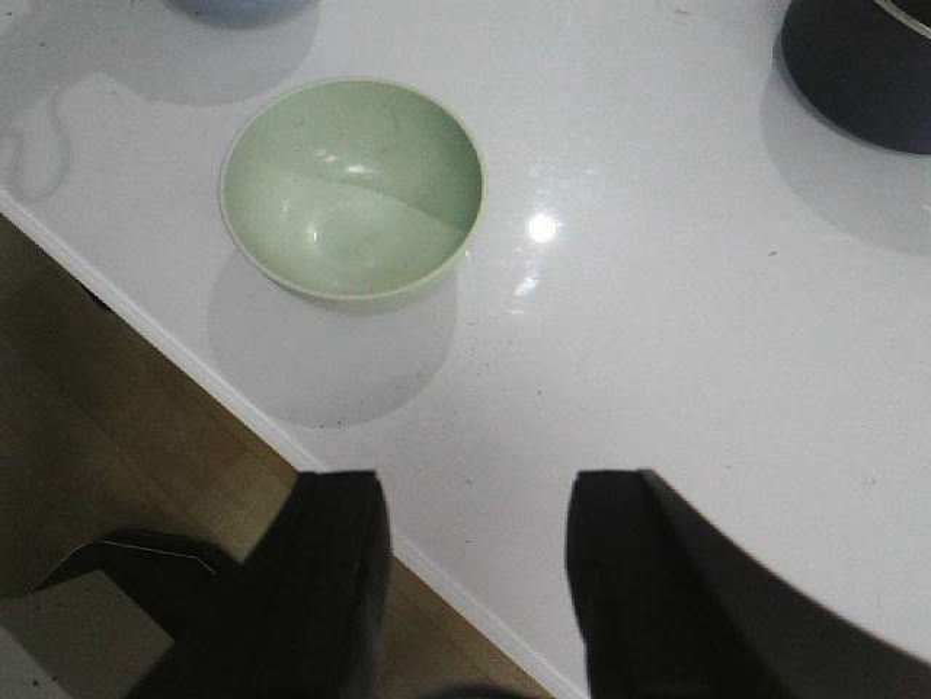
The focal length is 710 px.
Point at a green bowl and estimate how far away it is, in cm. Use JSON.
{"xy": [351, 181], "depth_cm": 41.7}
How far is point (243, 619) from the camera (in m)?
0.08
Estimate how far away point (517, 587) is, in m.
0.35
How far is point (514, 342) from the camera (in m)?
0.39
